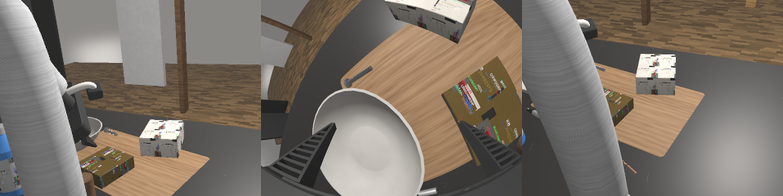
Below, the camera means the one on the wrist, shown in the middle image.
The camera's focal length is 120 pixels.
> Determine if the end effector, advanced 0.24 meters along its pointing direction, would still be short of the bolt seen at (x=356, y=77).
No
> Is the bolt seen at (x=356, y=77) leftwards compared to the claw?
Yes
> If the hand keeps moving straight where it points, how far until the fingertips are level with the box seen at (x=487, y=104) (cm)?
Roughly 0.7 centimeters
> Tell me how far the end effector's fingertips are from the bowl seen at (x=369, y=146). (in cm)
Roughly 10.2 centimeters
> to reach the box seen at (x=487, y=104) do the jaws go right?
Yes
